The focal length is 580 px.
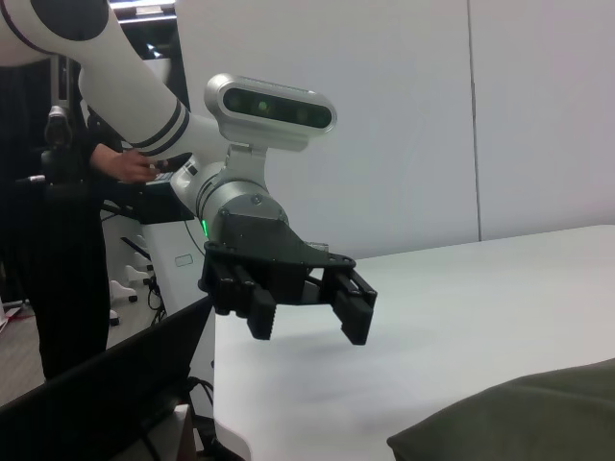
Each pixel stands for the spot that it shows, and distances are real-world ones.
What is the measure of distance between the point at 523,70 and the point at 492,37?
64 millimetres

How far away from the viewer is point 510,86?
0.83m

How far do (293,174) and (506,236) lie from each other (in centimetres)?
33.1

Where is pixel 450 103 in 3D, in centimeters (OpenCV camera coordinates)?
(19.2, -18.2, 81.9)

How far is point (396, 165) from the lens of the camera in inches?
32.59

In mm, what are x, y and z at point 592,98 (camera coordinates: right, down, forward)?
(401, -193, 844)

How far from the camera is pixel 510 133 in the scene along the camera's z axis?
33.03 inches

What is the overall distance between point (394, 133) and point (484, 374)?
0.45 metres

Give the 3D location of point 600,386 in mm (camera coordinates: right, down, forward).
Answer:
(188, 101, 385)

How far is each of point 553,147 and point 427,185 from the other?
192 millimetres

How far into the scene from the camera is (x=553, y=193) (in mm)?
864

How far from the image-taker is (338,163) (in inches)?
32.19

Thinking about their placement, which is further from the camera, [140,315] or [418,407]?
[140,315]

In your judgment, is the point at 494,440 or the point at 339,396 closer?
the point at 494,440

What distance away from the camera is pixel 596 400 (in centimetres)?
34.1

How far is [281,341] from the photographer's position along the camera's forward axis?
549mm

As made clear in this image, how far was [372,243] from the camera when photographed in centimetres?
84.5

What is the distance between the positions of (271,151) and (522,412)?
549 millimetres

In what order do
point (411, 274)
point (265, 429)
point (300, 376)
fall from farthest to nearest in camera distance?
1. point (411, 274)
2. point (300, 376)
3. point (265, 429)

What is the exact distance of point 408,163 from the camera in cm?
82.9

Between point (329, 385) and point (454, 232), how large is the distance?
0.47 metres

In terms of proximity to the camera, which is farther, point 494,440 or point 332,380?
point 332,380

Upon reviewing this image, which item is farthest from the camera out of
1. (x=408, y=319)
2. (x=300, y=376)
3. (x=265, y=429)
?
(x=408, y=319)
